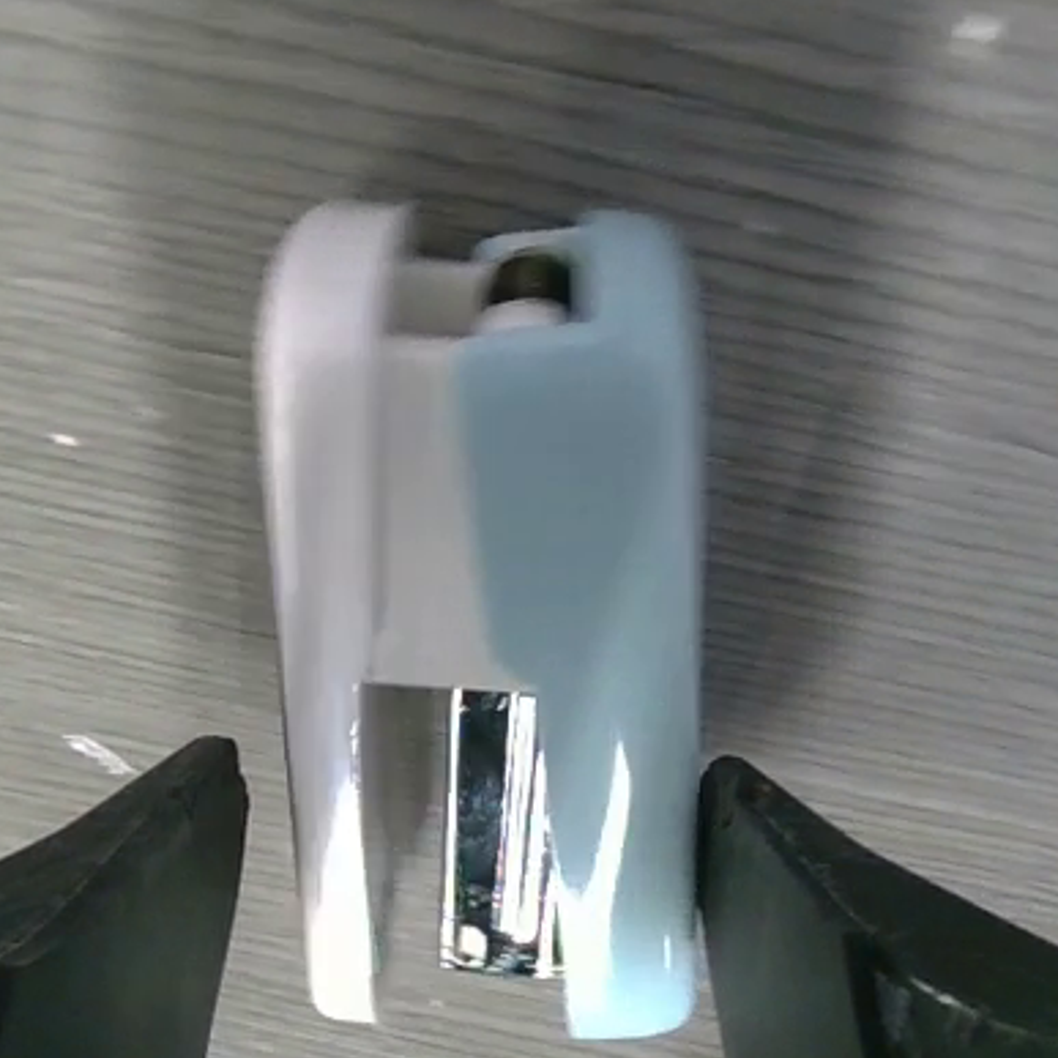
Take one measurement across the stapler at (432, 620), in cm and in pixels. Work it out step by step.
Real size ≈ 3.8 cm
Edges: (277, 620), (698, 620)
Size in pixels = 698 − 277 = 421 px
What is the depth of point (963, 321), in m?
0.120
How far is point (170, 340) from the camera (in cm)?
13.0
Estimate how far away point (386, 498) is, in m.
0.103
